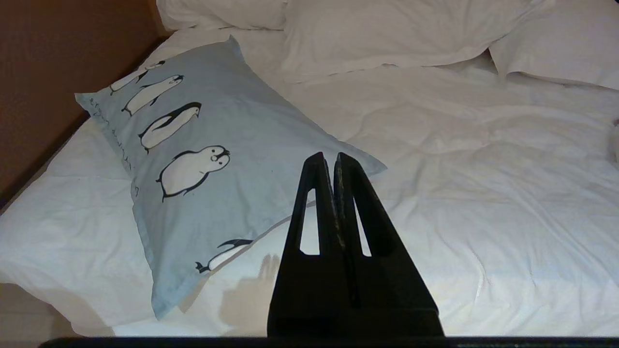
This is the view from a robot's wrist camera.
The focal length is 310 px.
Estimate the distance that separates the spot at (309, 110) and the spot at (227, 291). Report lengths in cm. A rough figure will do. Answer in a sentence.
The vector from the spot at (309, 110) to the spot at (227, 291) has a length of 47 cm.

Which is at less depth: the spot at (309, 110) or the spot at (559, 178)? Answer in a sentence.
Between the spot at (309, 110) and the spot at (559, 178), the one closer to the camera is the spot at (559, 178).

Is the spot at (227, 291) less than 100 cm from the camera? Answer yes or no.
yes

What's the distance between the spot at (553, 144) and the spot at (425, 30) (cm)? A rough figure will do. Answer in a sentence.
Going straight from the spot at (553, 144) to the spot at (425, 30) covers 47 cm.

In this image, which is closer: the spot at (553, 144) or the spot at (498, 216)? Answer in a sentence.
Looking at the spot at (553, 144) and the spot at (498, 216), what sits nearer the lens is the spot at (498, 216).

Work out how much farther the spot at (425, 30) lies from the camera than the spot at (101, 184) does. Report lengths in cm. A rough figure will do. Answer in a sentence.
Taking the spot at (101, 184) as the reference, the spot at (425, 30) is farther away by 32 cm.

